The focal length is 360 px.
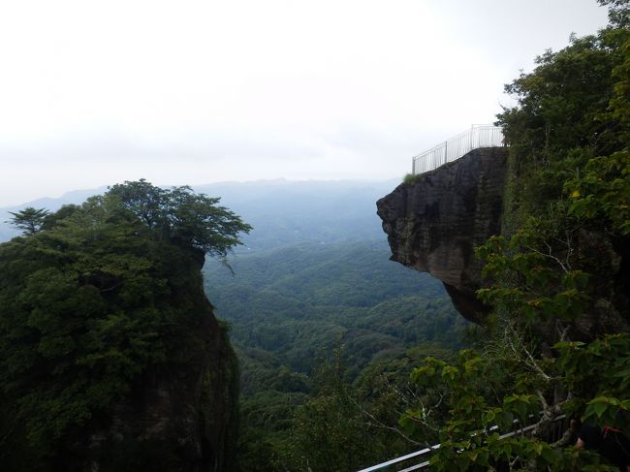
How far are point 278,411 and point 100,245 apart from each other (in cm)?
2689

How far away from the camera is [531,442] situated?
2887 millimetres

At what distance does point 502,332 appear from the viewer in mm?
8703

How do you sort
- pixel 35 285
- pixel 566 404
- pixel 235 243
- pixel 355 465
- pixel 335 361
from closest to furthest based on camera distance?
pixel 566 404
pixel 355 465
pixel 335 361
pixel 35 285
pixel 235 243

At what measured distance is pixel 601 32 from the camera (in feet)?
33.0

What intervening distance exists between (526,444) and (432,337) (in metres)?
78.8

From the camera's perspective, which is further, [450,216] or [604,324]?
[450,216]

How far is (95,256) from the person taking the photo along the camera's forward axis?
15.6 metres

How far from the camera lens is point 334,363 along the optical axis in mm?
10500

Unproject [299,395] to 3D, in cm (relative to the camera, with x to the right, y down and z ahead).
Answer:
(-188, 2003, 4528)

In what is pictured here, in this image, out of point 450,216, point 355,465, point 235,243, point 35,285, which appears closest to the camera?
point 355,465

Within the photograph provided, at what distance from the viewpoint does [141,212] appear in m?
20.5

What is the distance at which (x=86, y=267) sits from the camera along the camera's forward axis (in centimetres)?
1477

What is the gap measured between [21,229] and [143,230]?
5691mm

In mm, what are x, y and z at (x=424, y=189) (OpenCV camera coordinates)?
(4845, -2067, 16062)

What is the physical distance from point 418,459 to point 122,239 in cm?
1536

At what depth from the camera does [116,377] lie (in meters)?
12.4

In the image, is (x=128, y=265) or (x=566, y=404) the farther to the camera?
(x=128, y=265)

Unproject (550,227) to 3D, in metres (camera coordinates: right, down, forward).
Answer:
(4.52, -0.17, 6.95)

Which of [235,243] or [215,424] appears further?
[235,243]

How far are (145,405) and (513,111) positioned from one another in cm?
1599

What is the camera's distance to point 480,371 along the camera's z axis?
12.2 ft

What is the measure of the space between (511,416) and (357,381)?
125ft
